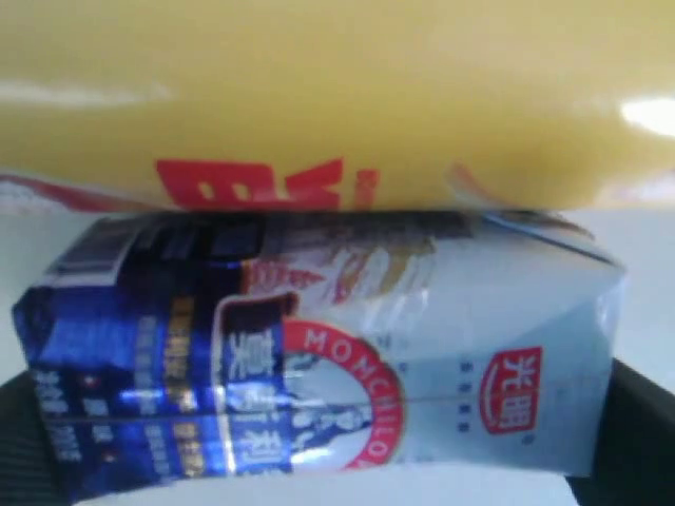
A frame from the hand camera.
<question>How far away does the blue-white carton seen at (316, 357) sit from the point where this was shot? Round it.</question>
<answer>The depth at the blue-white carton seen at (316, 357) is 7 cm.</answer>
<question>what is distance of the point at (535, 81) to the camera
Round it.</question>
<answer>The point at (535, 81) sits 6 cm from the camera.</answer>
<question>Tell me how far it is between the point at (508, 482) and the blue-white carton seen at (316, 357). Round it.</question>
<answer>The direct distance between the point at (508, 482) and the blue-white carton seen at (316, 357) works out to 10 cm.</answer>
